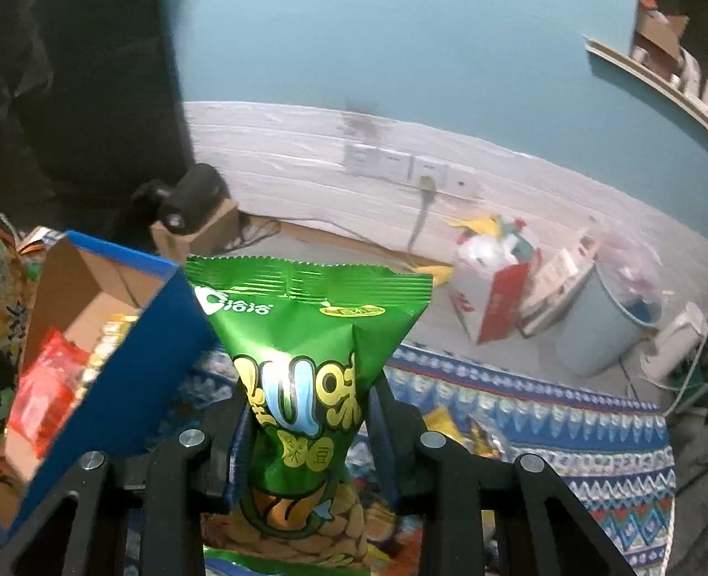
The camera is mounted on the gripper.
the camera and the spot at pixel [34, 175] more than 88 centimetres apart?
No.
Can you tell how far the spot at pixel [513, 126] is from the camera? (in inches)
25.2 inches from the camera.
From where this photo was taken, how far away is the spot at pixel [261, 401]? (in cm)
About 8.7 centimetres from the camera.
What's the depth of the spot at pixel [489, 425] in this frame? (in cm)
It's roughly 28.9 centimetres from the lens.
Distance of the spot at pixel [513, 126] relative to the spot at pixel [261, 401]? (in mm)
Around 779 millimetres.
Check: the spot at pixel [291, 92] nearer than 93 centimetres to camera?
Yes.
